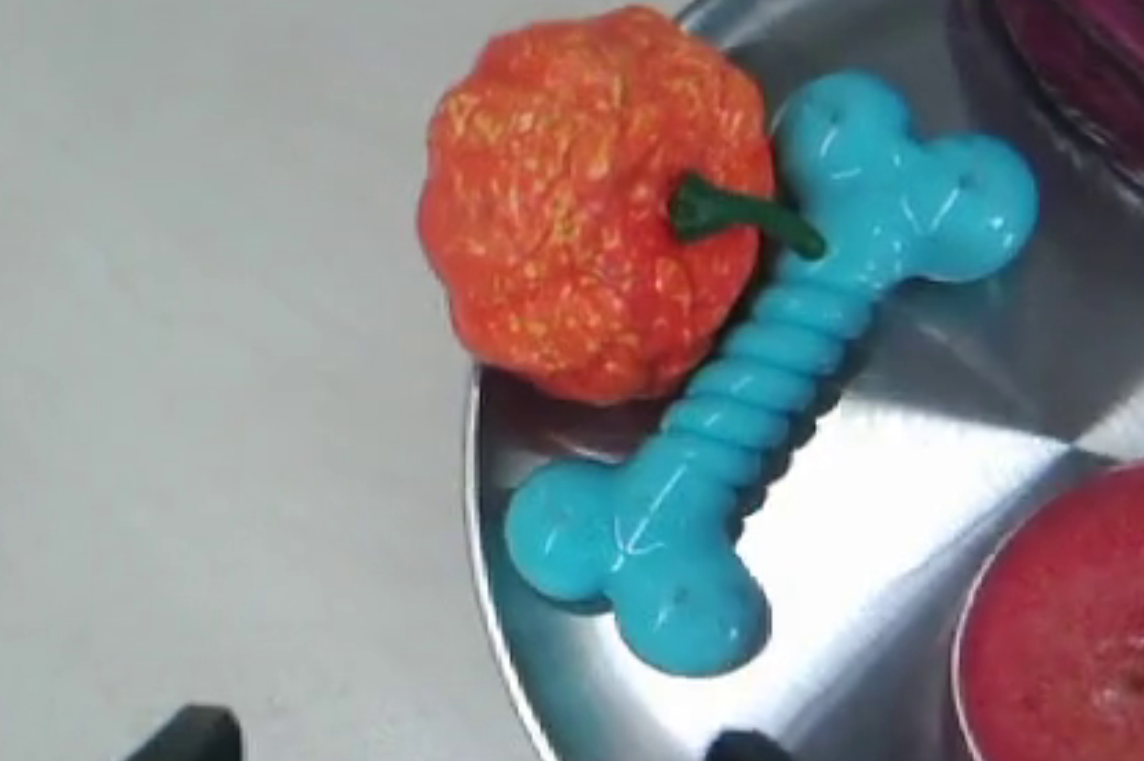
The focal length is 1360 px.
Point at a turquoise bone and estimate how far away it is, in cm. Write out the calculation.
Pixel: (762, 381)
Edge pixels: (610, 610), (921, 138)
Apparent span = √((921 - 610)² + (610 - 138)²) = 565 px
Physical span ≈ 11.4 cm
Depth = focal length · physical span / apparent span = 1360 · 11.4 / 565 = 27.4 cm
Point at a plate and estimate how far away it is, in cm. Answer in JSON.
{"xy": [941, 461], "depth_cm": 28.6}
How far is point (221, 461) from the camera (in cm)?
34.1
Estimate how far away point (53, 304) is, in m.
0.36
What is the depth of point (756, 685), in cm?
28.6
